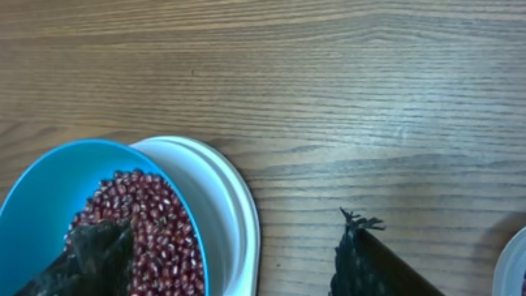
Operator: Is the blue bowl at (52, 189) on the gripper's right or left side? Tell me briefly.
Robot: That's left.
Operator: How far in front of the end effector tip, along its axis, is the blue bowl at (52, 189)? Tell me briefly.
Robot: Around 17.4 centimetres to go.
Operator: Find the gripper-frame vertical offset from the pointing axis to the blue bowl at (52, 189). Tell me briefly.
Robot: It's 12.2 centimetres down in the gripper's frame.
